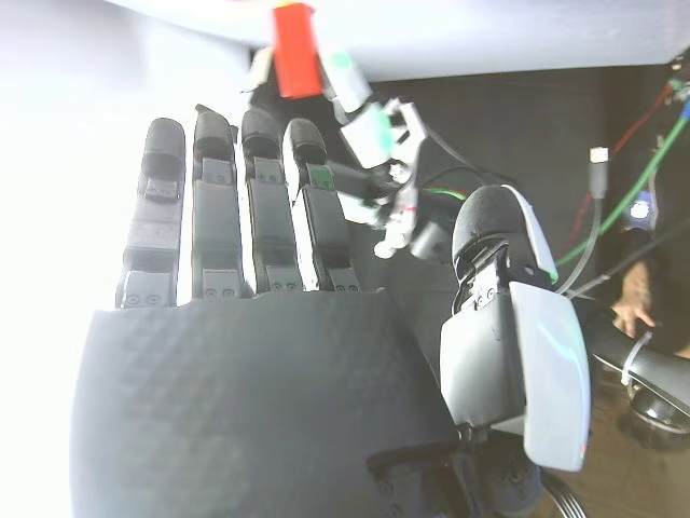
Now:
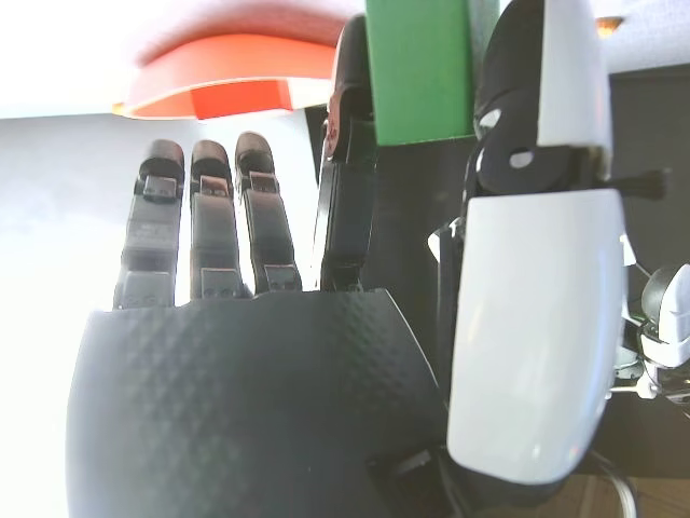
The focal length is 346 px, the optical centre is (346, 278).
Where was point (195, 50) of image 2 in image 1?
out of view
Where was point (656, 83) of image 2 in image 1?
[540, 91]
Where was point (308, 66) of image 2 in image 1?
out of view
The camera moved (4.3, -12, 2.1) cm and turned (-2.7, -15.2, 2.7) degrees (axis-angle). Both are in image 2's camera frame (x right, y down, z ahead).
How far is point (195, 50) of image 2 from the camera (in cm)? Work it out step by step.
Same point in image 1: out of view, so can't triangulate
Estimated depth ≈ 15.6 cm
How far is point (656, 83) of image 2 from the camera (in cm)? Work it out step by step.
Same point in image 1: (540, 91)
Lens distortion: too large to triangulate
Estimated depth ≈ 50.3 cm
